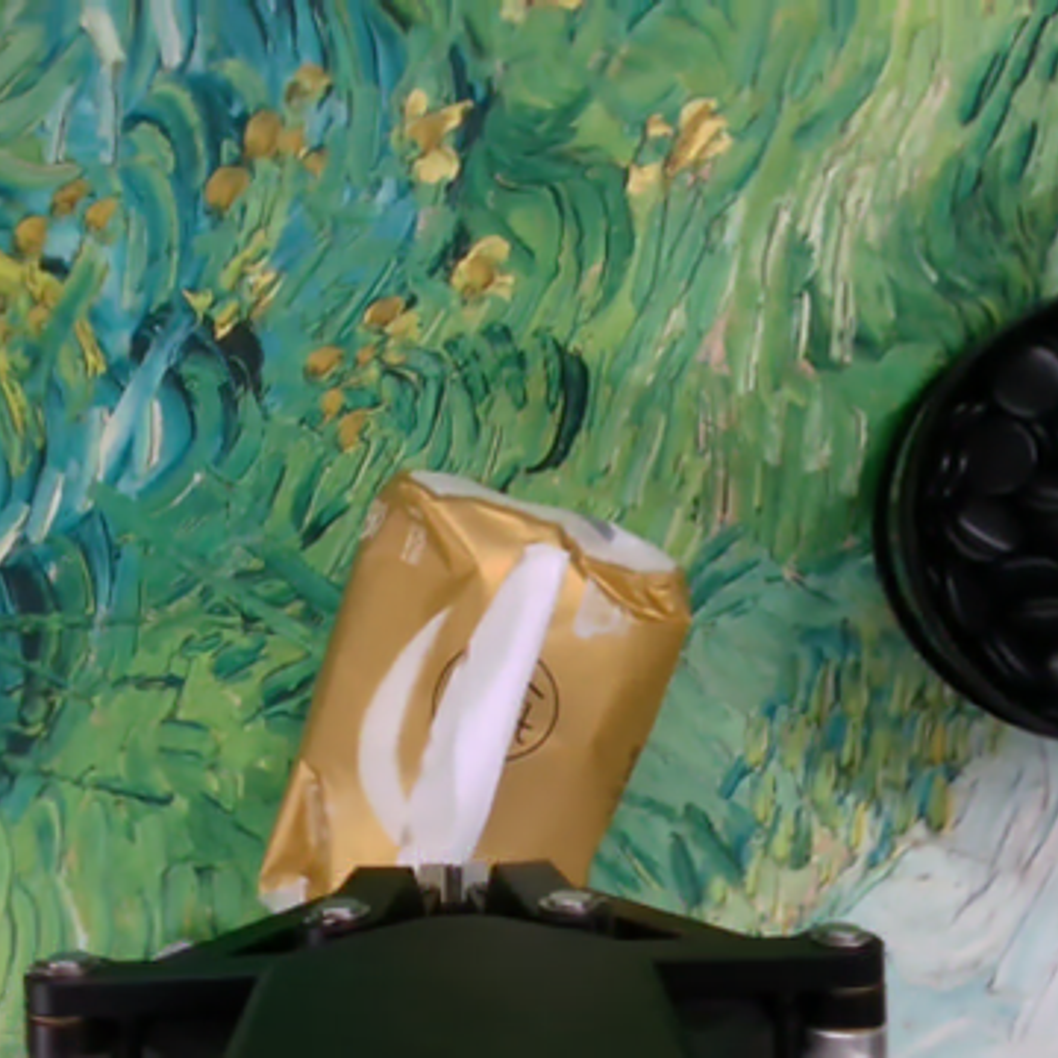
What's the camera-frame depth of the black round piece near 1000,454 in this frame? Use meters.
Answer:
0.371
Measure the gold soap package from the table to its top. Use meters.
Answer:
0.097
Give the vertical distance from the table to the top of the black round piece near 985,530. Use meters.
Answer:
0.045
